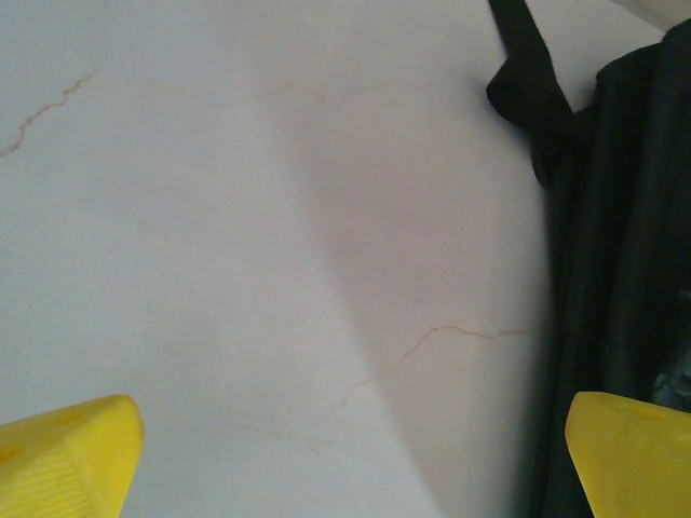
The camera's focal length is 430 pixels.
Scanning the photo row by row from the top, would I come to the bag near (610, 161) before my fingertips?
Yes.
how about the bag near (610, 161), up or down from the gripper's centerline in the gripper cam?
Go up.
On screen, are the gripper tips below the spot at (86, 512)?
No.
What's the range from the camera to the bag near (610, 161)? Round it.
25cm, roughly.
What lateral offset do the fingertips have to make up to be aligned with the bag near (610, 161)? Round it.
16cm right or so.
